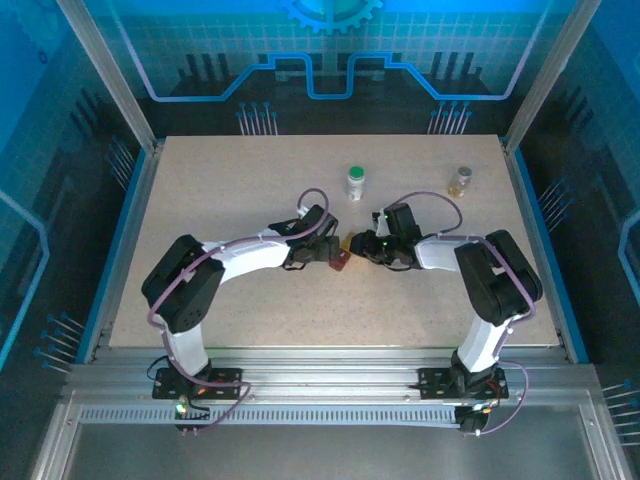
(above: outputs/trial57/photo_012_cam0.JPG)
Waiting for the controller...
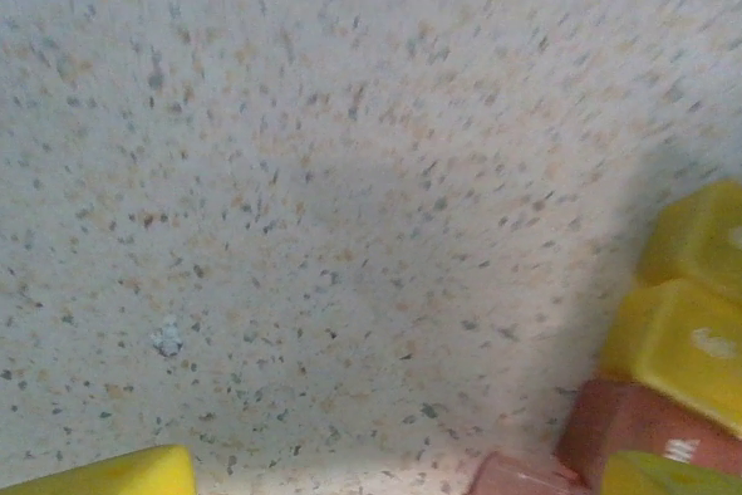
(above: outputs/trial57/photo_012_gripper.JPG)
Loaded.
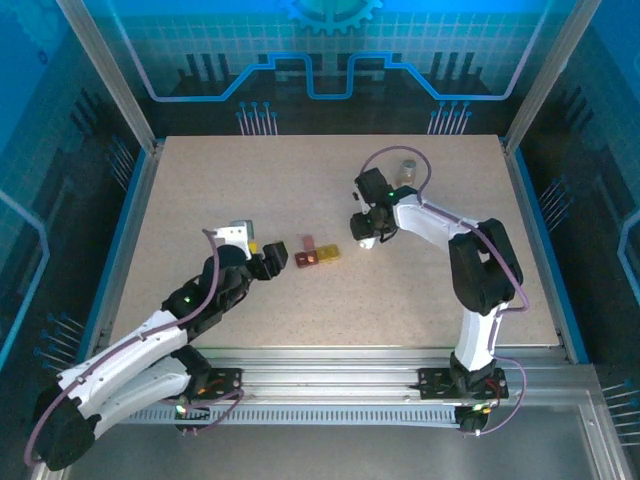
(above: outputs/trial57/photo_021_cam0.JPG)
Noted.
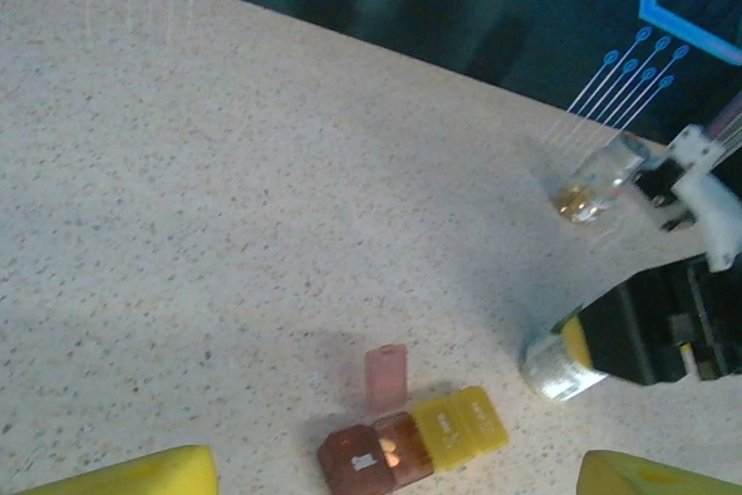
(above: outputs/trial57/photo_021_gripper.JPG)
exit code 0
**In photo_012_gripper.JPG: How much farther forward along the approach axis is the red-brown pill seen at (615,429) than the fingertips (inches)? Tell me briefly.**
I'd say 1.0 inches.

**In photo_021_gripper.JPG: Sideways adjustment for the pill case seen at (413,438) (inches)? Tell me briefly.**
Just about 0.4 inches to the right.

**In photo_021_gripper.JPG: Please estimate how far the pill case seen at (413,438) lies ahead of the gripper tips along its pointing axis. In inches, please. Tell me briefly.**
I'd say 5.7 inches.

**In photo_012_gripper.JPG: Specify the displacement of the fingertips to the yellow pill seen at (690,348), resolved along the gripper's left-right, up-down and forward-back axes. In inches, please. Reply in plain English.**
2.9 inches to the right, 0.3 inches up and 1.4 inches forward from the fingertips.

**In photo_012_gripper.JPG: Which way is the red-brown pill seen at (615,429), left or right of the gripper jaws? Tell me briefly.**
Confirmed: right.

